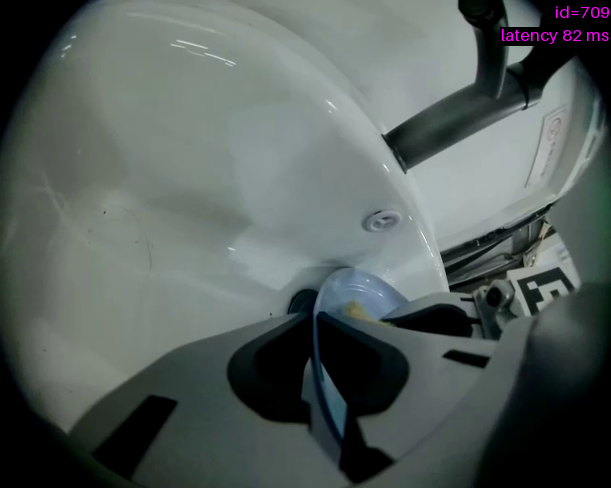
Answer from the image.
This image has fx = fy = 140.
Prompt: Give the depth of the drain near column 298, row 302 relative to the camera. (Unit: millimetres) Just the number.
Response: 135

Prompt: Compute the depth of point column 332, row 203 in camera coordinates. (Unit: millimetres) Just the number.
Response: 91

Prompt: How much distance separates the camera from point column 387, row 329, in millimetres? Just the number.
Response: 70

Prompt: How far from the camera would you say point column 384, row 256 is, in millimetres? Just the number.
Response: 175

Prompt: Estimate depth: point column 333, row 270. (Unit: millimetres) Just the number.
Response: 171

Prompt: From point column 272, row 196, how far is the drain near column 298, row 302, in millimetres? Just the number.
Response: 102

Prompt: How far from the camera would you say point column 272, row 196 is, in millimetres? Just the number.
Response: 80

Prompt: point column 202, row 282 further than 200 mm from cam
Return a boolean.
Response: False

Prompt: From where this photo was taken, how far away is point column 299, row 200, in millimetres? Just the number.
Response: 86

